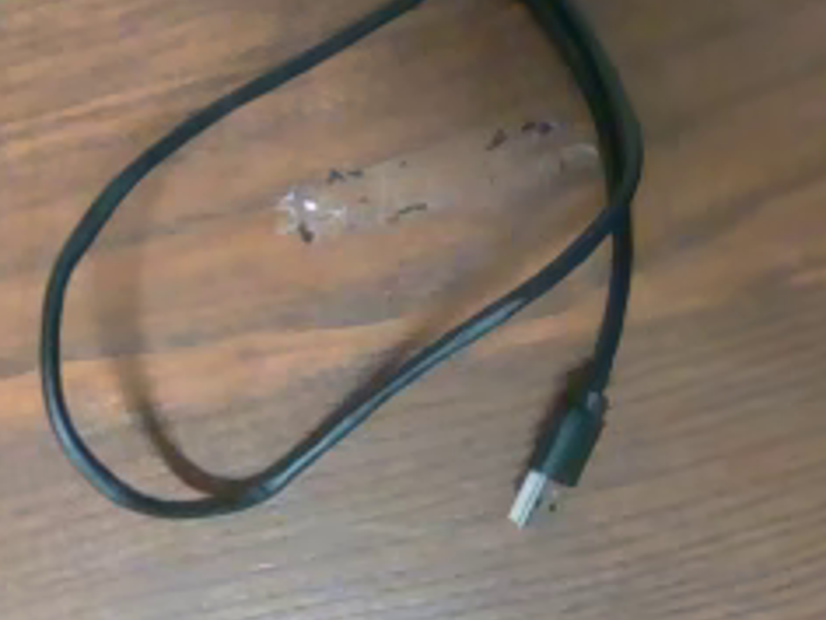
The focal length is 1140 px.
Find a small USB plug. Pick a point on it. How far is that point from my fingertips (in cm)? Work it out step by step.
Where the fingertips would meet: pixel (330, 604), depth ≈ 9.5 cm
Small USB plug: pixel (572, 432), depth ≈ 26.4 cm
Ahead = object depth - fingertip depth = 26.4 - 9.5 = 16.9 cm
Right of the fingertips ≈ 5.6 cm
Down from the fingertips ≈ 2.2 cm
Total distance = sqrt(ahead^2 + right^2 + down^2) = sqrt(16.9^2 + 5.6^2 + 2.2^2) = 17.9 cm
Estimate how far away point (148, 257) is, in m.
0.296
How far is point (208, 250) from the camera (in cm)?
29.4
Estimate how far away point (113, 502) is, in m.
0.279
